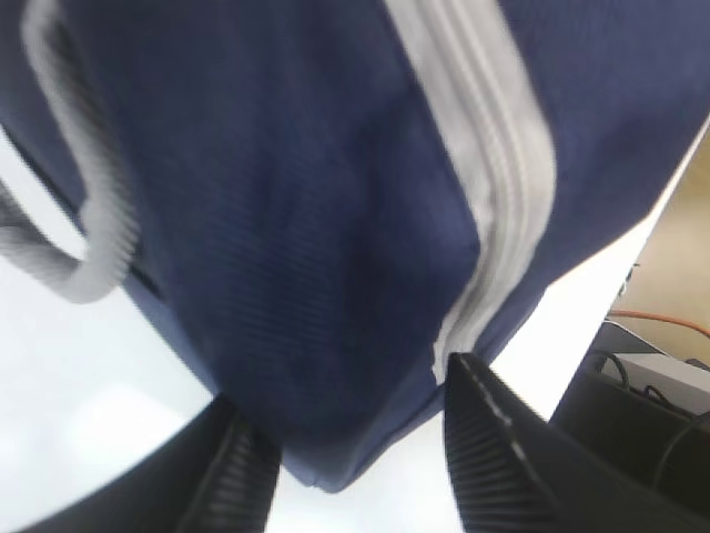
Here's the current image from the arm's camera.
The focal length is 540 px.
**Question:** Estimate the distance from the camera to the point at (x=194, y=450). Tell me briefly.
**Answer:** Maybe 80 mm.

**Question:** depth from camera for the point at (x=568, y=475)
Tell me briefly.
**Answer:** Roughly 73 mm.

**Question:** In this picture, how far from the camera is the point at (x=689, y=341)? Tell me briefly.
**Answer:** Somewhere near 1204 mm.

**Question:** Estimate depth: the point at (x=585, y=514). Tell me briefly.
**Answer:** Maybe 63 mm.

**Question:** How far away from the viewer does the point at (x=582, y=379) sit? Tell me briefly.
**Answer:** Roughly 931 mm from the viewpoint.

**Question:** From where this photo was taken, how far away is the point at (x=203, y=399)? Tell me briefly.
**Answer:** Around 338 mm.

